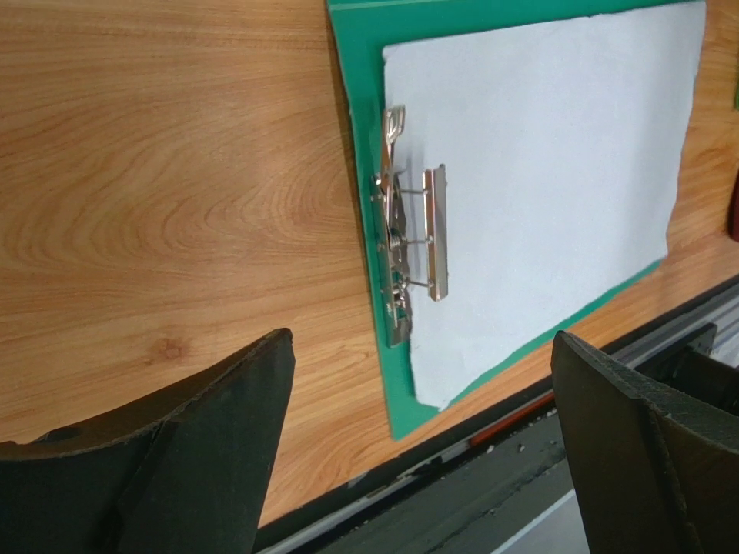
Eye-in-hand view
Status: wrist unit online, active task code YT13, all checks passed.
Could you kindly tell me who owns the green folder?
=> I'm sorry, but the photo doesn't show who owns the green folder.
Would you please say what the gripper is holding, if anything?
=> The gripper isn't holding anything; its dark jaws are apart and empty.
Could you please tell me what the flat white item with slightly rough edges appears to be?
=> It appears to be a stack or sheet of white paper.
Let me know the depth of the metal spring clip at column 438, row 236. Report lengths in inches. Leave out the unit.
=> 10.2
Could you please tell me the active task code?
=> YT13
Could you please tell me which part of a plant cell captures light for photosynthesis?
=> The chloroplast
